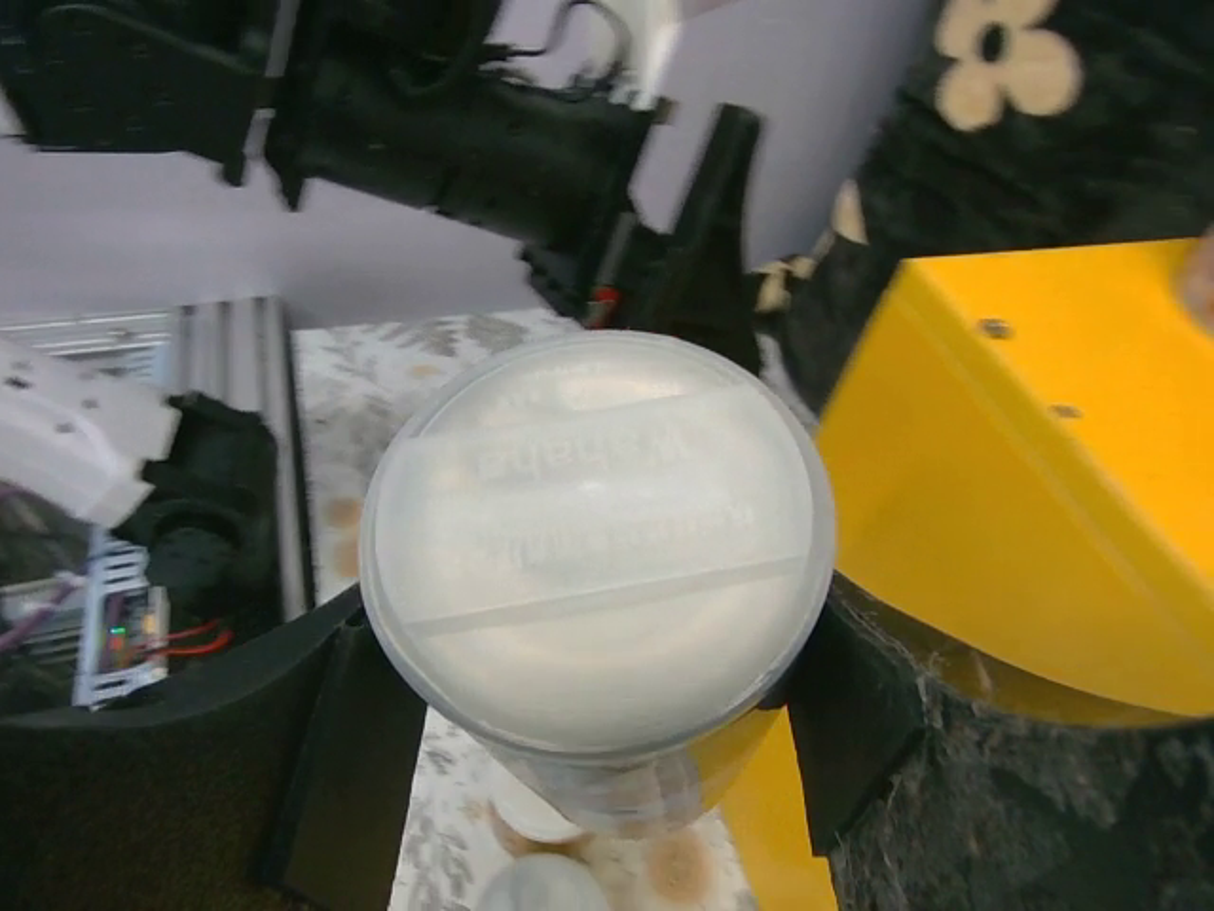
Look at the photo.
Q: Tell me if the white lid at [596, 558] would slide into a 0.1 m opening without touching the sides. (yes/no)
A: yes
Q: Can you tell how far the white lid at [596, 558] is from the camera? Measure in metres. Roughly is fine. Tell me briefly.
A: Depth: 0.10 m.
